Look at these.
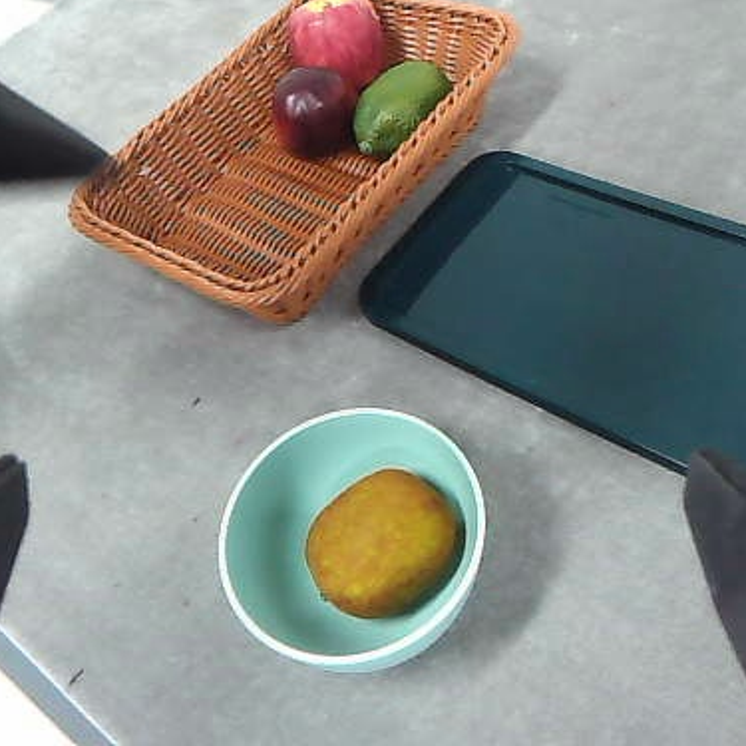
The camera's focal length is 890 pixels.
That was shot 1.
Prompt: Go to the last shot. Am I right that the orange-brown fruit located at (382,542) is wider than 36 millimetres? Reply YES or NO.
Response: YES

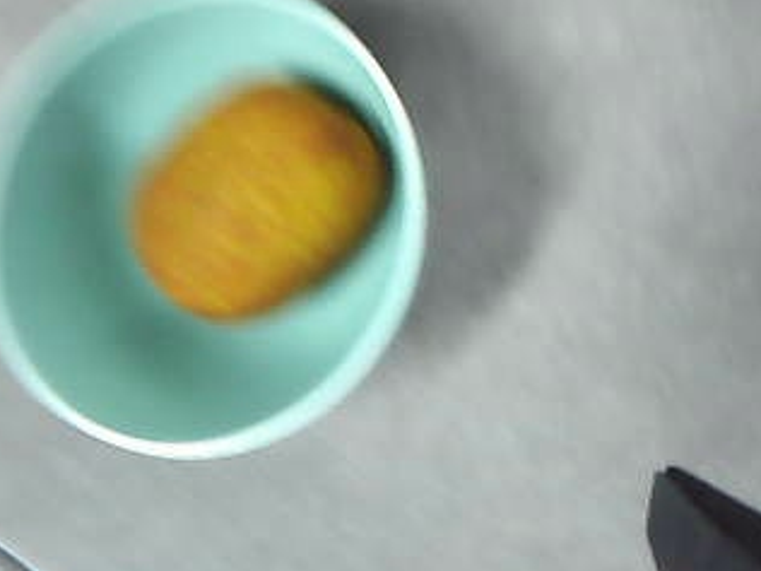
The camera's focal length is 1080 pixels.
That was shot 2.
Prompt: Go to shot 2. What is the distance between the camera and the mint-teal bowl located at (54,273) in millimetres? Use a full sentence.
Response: Along the camera's viewing axis, the mint-teal bowl located at (54,273) is 305 millimetres out.

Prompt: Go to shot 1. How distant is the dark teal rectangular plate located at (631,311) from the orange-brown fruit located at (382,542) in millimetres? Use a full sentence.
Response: distance from the orange-brown fruit located at (382,542) to the dark teal rectangular plate located at (631,311) is roughly 201 millimetres

